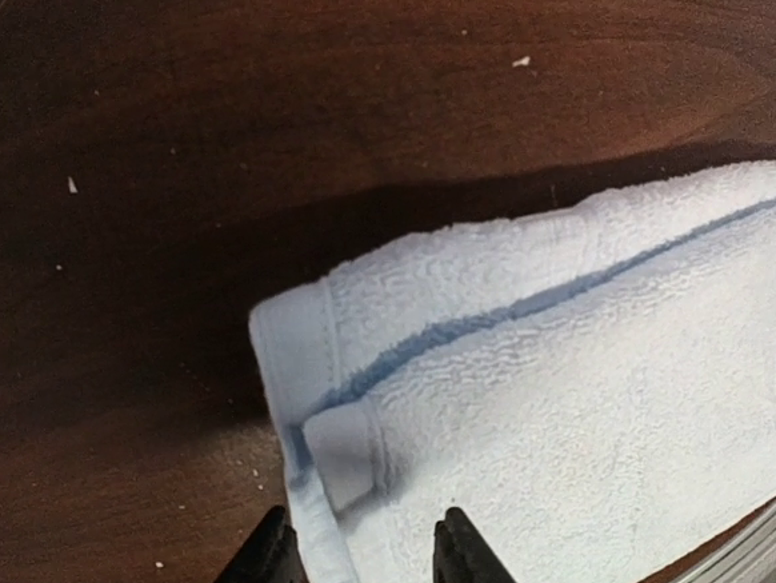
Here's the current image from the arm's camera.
To bring the jaws onto the towel @ column 558, row 375 vertically in the wrist view, the gripper should travel 0.017m up.
To reach the towel @ column 558, row 375, the hand has to go right.
The remaining forward travel before the fingers are even with the towel @ column 558, row 375 is 0.036m.
